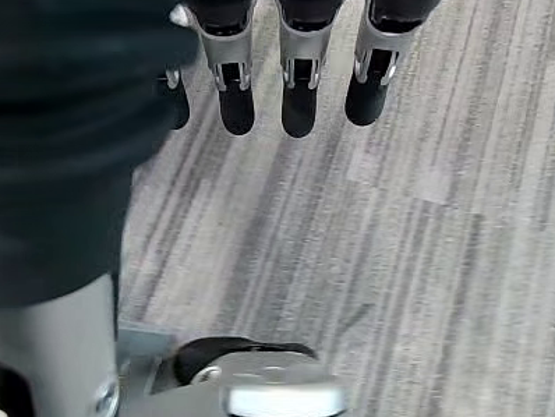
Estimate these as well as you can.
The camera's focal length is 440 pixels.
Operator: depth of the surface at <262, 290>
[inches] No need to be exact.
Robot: About 23 inches.
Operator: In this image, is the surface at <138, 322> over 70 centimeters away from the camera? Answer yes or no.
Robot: No
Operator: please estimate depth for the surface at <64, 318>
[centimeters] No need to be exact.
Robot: 6 centimeters, roughly.
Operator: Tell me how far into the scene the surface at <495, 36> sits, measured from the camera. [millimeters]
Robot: It's roughly 681 millimeters from the lens.
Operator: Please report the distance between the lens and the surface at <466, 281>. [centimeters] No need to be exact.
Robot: Close to 57 centimeters.
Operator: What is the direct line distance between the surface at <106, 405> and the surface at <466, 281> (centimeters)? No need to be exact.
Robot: roughly 56 centimeters
